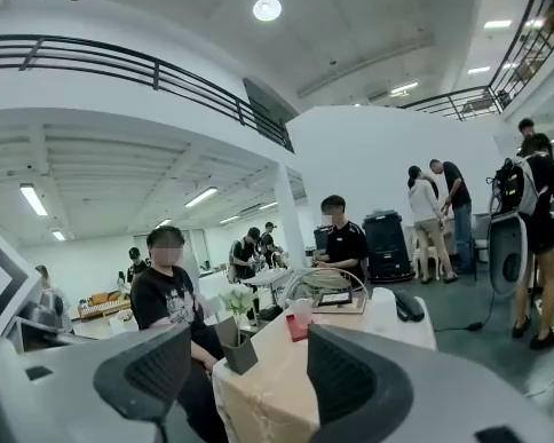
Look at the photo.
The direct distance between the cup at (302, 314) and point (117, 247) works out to 5.66 m.
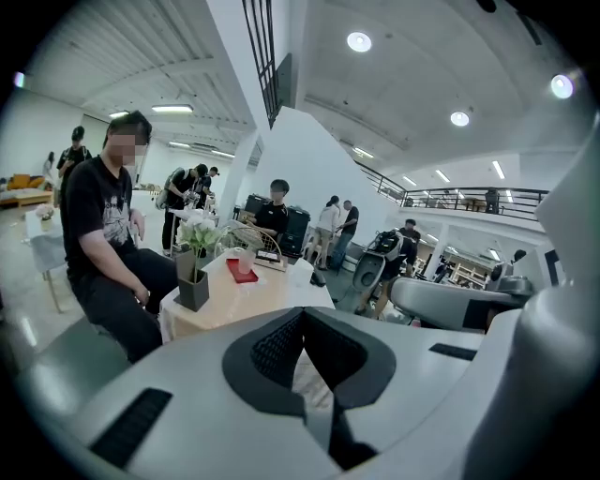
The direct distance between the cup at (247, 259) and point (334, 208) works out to 2.29 m.
